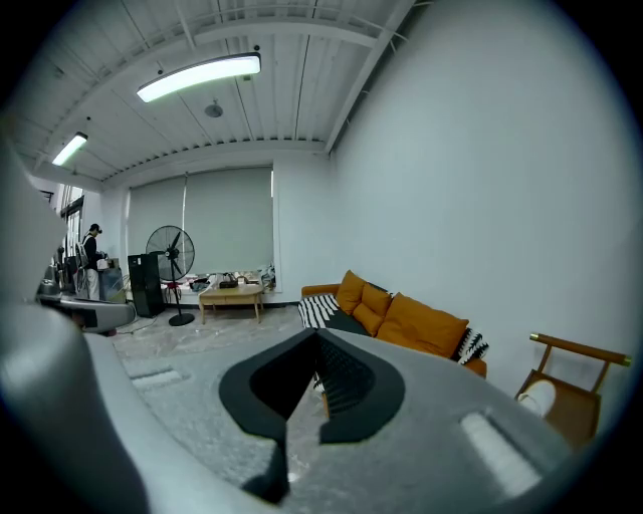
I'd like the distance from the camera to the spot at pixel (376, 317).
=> About 1.08 m
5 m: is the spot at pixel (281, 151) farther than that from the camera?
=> No
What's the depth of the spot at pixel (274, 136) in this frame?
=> About 2.15 m
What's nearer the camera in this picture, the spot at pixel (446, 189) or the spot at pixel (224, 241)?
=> The spot at pixel (446, 189)
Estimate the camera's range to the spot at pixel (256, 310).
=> About 1.97 m
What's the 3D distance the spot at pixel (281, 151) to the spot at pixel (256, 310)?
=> About 2.60 m
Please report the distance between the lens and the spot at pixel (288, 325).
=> About 1.92 m
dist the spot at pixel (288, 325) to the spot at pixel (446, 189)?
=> About 2.15 m
